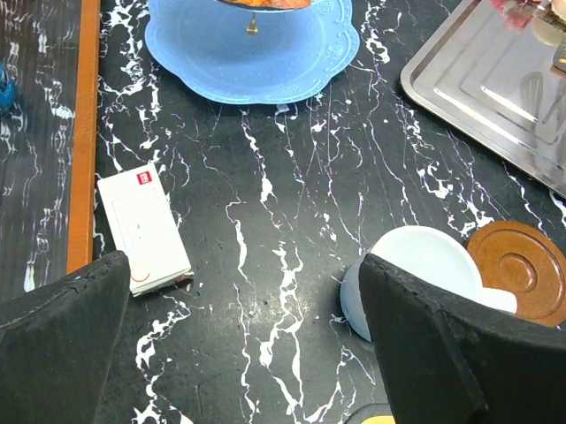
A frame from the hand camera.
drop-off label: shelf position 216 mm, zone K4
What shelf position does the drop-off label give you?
216 mm
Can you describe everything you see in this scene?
I'm looking down at a dark, veined surface with a white box on the left and a white mug tipped on its side on the right, beside a round brown coaster or saucer. A blue tray with a scalloped edge is at the top, and a silver metal tray is at the upper right. An orange-brown strip runs down the left side, and my dark gripper fingers show at the lower corners.
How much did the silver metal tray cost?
I can't tell its price from what I see.
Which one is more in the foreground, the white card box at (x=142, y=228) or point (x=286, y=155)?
white card box at (x=142, y=228)
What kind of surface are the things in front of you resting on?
They're on a black surface with white, marble-like veins.
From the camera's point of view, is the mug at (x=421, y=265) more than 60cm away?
no
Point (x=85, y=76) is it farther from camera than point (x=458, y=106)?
no
